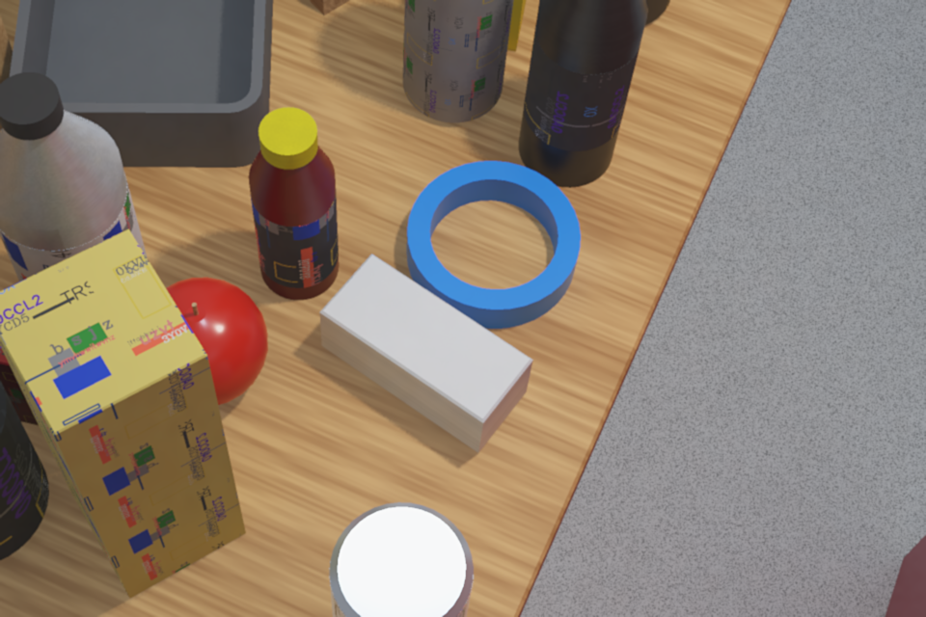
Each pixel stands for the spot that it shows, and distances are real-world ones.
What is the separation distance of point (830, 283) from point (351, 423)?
1.148 m

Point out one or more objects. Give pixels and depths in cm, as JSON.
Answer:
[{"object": "block", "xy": [424, 352], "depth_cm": 82.5}]

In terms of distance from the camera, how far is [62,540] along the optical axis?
2.654 feet

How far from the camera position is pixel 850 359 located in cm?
182.1

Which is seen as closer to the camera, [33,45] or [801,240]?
[33,45]

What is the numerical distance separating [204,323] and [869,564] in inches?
43.77

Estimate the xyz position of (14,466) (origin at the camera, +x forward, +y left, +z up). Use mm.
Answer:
(744, 222, -78)

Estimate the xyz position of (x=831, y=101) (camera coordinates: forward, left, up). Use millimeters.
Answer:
(2004, -492, 276)

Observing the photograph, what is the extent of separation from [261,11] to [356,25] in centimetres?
8.8

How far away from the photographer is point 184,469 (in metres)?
0.704

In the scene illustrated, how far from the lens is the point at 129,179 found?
0.920 meters

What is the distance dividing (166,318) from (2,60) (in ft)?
1.116

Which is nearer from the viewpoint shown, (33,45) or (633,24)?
(633,24)

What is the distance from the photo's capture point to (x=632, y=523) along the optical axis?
1706 mm

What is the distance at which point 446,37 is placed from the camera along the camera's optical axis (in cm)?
87.2

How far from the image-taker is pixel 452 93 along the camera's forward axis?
91.9cm

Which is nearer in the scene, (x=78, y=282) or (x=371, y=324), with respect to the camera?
(x=78, y=282)

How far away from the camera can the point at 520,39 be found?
3.239 feet
